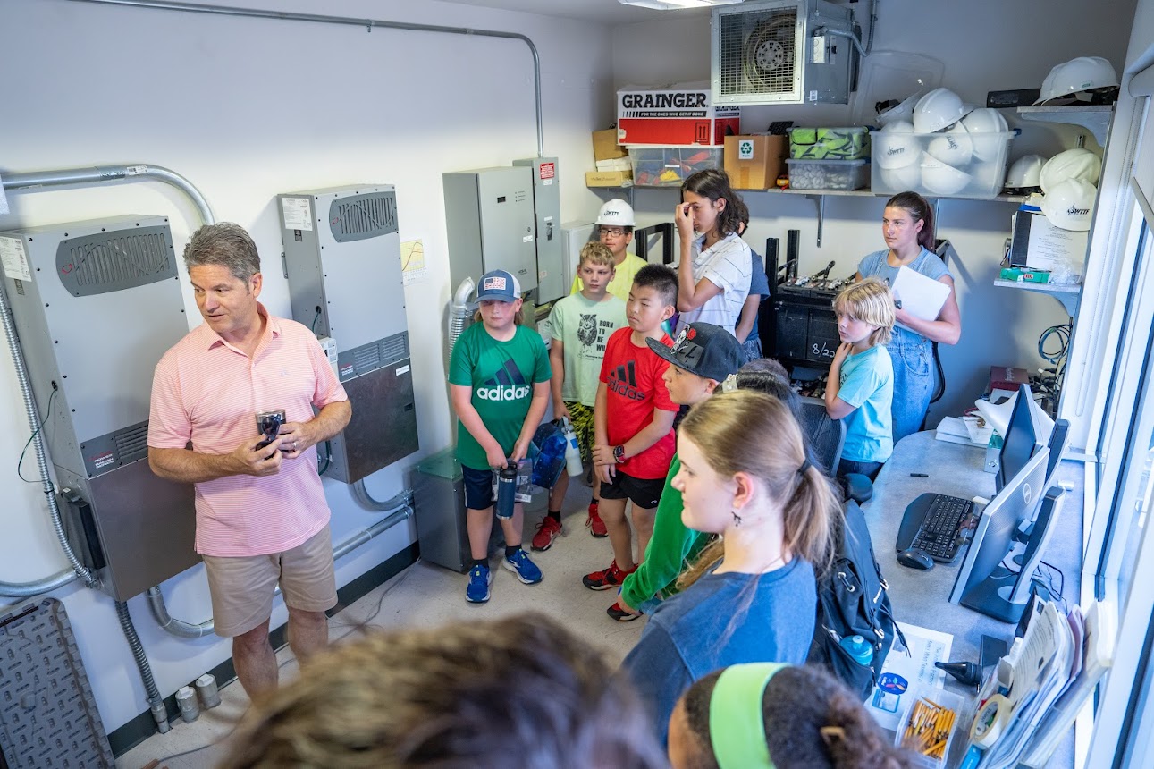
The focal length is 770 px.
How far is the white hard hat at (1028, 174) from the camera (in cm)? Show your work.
Edge pixels: (1004, 187), (1046, 160)
Real size ≈ 24.5 cm
Size in pixels = √((1046 - 1004)² + (187 - 160)²) = 50 px
Distance from the camera = focal length × real size / size in pixels = 770 × 24.5 / 50 = 377.3 cm
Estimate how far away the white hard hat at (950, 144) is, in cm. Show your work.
Edge pixels: (929, 154), (966, 130)
Real size ≈ 22.0 cm
Size in pixels = √((966 - 929)² + (154 - 130)²) = 44 px
Distance from the camera = focal length × real size / size in pixels = 770 × 22.0 / 44 = 385.0 cm
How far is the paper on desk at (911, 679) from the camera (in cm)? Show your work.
Edge pixels: (931, 629), (889, 730)
Real size ≈ 26.2 cm
Size in pixels = √((931 - 889)² + (730 - 629)²) = 109 px
Distance from the camera = focal length × real size / size in pixels = 770 × 26.2 / 109 = 185.1 cm
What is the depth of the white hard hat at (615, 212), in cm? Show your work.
Edge pixels: (594, 223), (635, 223)
Real size ≈ 23.2 cm
Size in pixels = 635 - 594 = 41 px
Distance from the camera = focal length × real size / size in pixels = 770 × 23.2 / 41 = 435.7 cm
